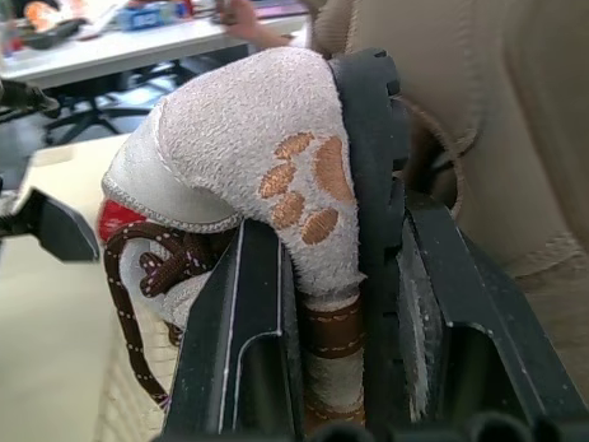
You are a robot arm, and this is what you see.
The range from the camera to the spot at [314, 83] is 0.081 m.
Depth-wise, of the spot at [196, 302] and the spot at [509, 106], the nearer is the spot at [196, 302].
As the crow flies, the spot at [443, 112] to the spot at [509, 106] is 0.013 m.
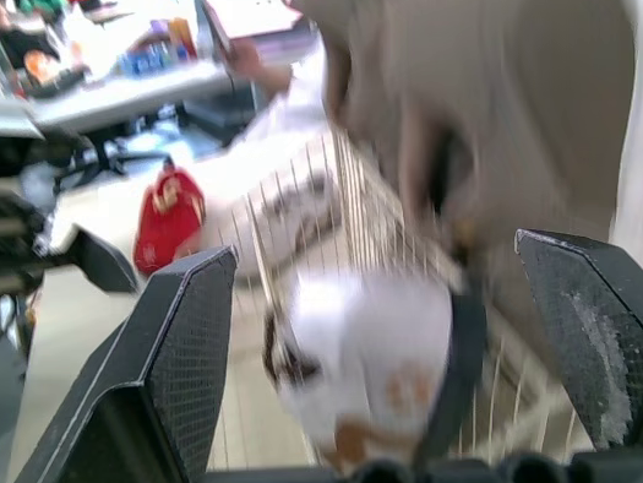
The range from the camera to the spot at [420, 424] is 0.146 m.
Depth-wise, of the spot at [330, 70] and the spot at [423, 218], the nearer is the spot at [423, 218].
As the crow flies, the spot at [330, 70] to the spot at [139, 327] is 0.250 m.
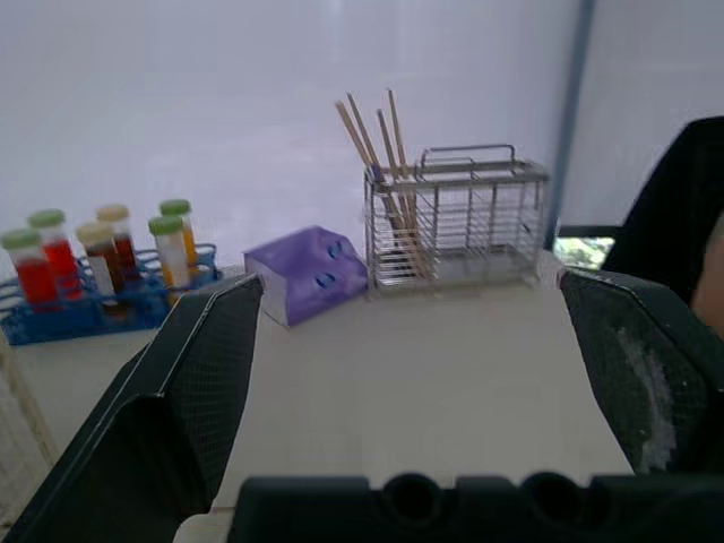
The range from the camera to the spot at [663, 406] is 0.067 m.
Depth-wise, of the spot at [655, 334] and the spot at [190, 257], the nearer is the spot at [655, 334].
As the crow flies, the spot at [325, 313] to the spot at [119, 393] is 0.497 m.
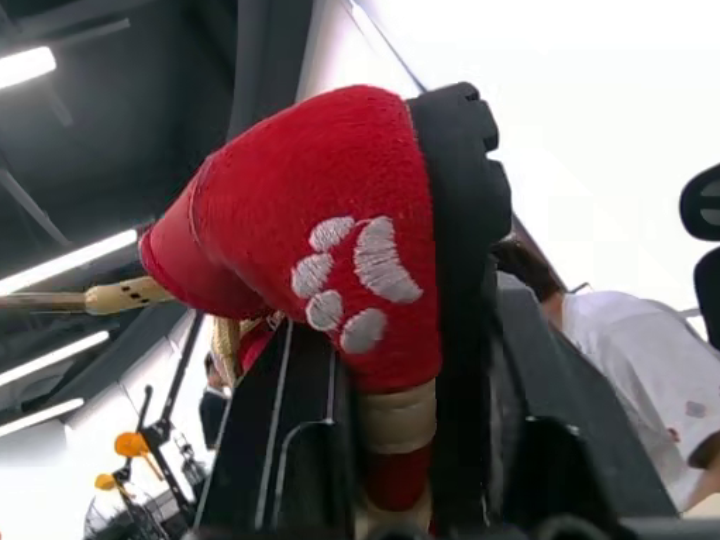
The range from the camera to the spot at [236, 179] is 0.068 m.
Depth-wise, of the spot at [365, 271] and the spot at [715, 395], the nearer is the spot at [365, 271].
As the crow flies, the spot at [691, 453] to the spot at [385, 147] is 0.865 m.
